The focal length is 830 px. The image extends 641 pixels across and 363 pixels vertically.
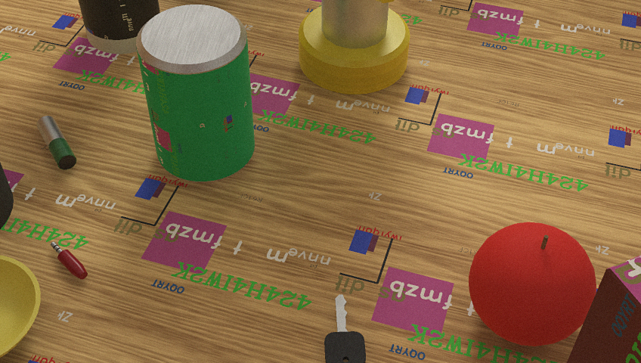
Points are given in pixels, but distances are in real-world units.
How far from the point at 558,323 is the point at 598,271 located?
0.098 metres

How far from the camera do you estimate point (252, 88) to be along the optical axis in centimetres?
68.3

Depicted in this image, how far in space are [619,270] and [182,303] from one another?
320 mm

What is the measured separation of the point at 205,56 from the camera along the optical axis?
53.6 centimetres

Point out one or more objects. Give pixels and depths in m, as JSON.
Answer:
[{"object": "plug", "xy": [70, 262], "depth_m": 0.548}, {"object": "key", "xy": [344, 339], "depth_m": 0.514}, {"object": "can", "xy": [198, 91], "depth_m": 0.542}, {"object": "battery", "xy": [56, 142], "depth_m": 0.618}]

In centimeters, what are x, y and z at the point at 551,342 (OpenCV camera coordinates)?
(13.7, 9.6, 49.1)

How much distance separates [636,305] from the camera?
277 mm

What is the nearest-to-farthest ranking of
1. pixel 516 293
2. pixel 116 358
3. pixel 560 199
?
pixel 516 293 → pixel 116 358 → pixel 560 199

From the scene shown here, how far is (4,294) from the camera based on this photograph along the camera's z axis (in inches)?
21.02

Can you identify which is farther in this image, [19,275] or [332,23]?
[332,23]

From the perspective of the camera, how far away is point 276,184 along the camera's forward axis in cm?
61.0

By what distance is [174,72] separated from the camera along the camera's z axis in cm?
53.1

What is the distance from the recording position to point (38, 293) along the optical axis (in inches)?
20.23

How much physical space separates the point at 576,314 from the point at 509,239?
0.057m

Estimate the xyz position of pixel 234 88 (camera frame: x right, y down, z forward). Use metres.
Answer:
(-0.058, -0.063, 0.557)

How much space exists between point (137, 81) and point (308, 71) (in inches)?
5.61

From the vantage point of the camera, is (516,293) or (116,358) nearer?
(516,293)

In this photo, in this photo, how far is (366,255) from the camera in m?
0.564
